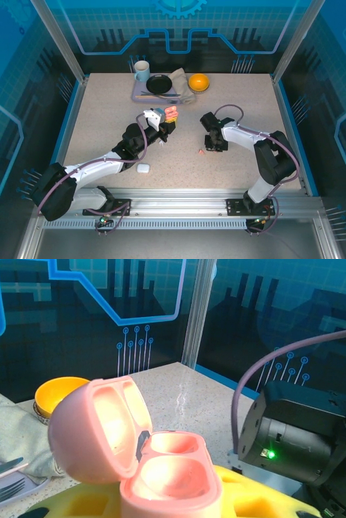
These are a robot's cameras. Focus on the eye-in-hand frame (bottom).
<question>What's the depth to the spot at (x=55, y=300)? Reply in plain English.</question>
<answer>The spot at (x=55, y=300) sits 51.6 cm from the camera.</answer>
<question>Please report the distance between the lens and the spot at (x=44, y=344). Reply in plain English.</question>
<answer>Measured from the camera, the spot at (x=44, y=344) is 53.7 cm away.</answer>
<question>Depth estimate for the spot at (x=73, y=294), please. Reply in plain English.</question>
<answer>The distance from the camera to the spot at (x=73, y=294) is 53.8 cm.</answer>
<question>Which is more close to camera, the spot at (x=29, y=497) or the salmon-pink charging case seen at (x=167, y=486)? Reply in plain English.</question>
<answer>Depth-wise, of the spot at (x=29, y=497) and the salmon-pink charging case seen at (x=167, y=486), the nearer is the salmon-pink charging case seen at (x=167, y=486).</answer>
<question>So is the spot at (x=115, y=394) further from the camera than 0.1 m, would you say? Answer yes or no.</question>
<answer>no</answer>
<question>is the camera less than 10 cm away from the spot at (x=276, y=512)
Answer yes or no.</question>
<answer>yes</answer>
